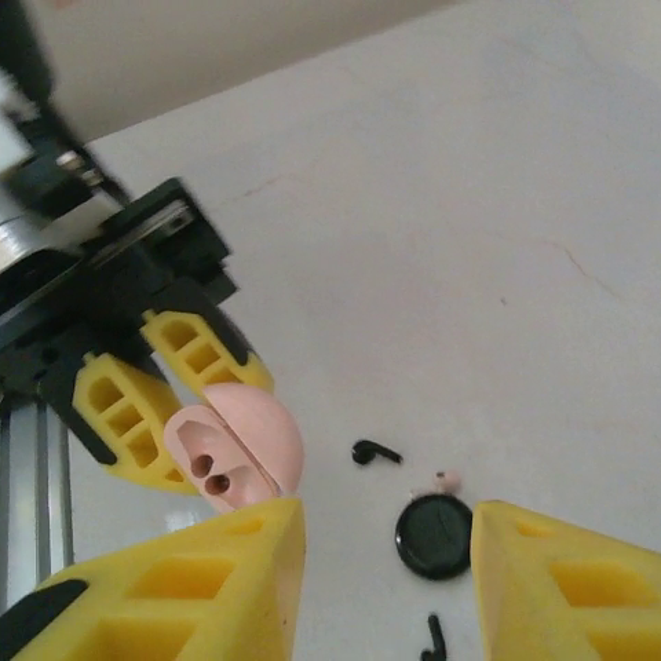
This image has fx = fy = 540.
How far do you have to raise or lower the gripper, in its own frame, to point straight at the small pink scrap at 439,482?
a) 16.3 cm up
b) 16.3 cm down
b
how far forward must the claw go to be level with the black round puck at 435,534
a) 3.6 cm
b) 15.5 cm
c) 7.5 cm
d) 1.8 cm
b
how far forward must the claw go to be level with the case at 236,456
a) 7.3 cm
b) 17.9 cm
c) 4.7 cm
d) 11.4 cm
a
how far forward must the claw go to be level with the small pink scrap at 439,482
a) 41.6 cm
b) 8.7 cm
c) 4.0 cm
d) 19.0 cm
d
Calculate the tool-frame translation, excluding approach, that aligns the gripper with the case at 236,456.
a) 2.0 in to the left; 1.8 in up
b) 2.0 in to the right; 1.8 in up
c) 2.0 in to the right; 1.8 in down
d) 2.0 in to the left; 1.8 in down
d
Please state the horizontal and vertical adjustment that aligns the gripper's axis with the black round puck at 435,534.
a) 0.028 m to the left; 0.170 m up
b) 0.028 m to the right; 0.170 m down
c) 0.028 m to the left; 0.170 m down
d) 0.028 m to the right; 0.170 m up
b
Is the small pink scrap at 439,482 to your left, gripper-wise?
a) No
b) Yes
a
